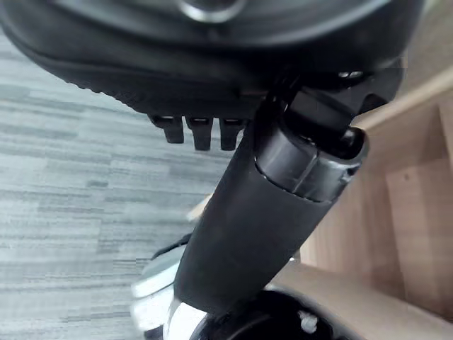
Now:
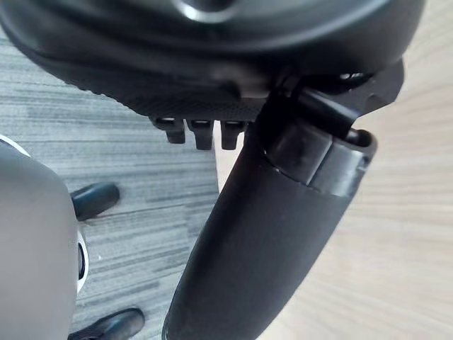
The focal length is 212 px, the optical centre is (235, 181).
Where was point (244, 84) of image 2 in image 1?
on the gripper
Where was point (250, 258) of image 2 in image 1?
moved
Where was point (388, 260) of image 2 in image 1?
out of view
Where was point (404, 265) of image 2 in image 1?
out of view
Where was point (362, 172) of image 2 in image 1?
on the gripper
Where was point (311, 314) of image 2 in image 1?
out of view
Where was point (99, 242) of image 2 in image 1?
hidden
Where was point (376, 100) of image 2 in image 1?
on the gripper
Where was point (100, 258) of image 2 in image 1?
hidden
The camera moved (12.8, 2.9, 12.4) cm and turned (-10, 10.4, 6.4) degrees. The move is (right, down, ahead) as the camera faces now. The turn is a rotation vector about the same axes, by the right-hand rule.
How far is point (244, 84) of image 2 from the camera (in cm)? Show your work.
In image 1: it moves with the camera, so can't triangulate
Depth ≈ 5.4 cm
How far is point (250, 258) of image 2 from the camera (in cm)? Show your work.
In image 1: it moved, so can't triangulate
Depth ≈ 5.8 cm
